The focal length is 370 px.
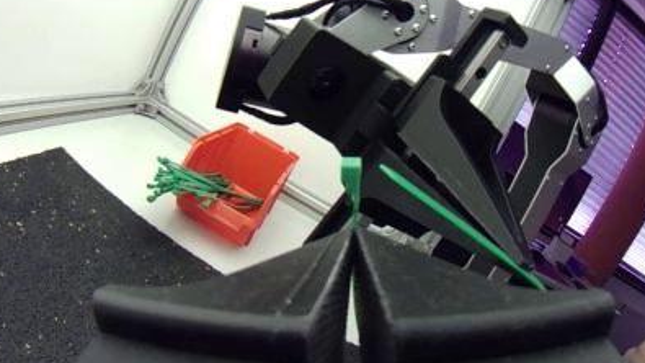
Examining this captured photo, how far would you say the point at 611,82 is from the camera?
2.082m

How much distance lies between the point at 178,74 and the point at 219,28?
153mm

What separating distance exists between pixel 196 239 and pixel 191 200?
6.4cm

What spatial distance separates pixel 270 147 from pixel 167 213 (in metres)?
0.242

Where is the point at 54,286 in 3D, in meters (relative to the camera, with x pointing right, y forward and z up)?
(-0.270, 0.291, -0.114)

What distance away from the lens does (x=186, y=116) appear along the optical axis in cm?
84.2

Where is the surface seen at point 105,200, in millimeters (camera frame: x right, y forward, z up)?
(-305, 456, -34)

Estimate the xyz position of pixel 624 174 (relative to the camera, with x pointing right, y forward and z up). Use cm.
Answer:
(190.7, 178.3, -1.7)

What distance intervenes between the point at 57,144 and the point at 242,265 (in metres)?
0.369

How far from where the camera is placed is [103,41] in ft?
1.998

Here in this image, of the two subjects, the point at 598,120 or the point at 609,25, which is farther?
the point at 609,25

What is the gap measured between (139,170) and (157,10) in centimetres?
37.8

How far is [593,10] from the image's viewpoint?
197.0cm

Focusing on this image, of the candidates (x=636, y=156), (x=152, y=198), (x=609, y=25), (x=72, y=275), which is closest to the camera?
(x=72, y=275)

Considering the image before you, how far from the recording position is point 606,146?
7.258 feet

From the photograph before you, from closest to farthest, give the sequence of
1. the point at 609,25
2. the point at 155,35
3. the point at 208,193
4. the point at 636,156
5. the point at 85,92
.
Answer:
the point at 208,193, the point at 85,92, the point at 155,35, the point at 636,156, the point at 609,25

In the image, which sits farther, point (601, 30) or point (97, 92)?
point (601, 30)

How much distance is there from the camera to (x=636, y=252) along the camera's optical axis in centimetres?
239.1

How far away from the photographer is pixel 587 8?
1.981 meters

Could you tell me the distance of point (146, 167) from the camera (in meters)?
0.623

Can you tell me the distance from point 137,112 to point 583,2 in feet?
9.366

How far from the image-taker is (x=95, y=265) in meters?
0.352

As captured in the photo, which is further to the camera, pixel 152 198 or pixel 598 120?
pixel 152 198
